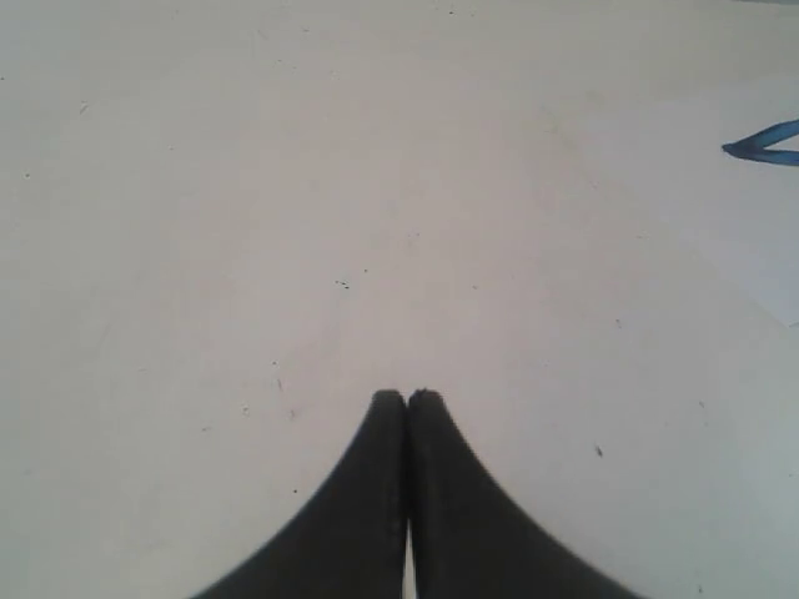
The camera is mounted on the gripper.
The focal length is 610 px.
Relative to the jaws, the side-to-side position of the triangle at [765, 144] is 26 cm to the right.
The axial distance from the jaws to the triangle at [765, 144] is 34 cm.
